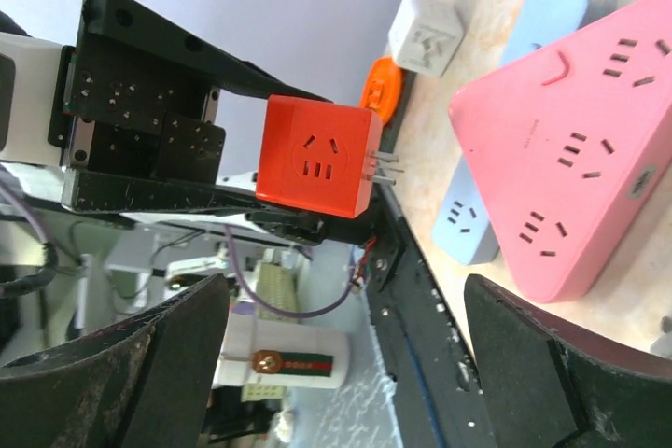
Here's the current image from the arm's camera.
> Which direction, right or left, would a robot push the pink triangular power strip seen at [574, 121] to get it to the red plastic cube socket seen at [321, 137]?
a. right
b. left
b. left
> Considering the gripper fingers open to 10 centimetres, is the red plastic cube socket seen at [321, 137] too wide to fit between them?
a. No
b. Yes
a. No
